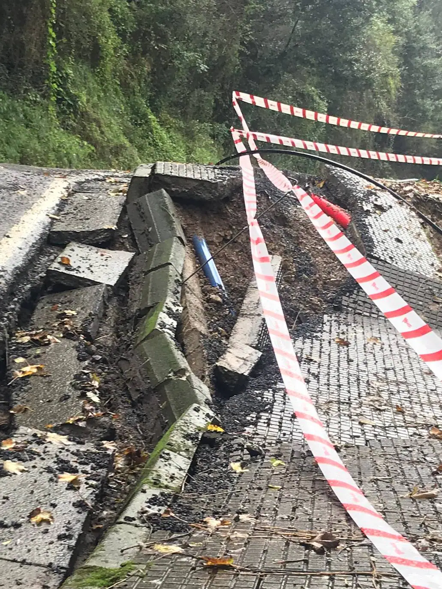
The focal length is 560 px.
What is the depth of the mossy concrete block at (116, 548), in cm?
233.2
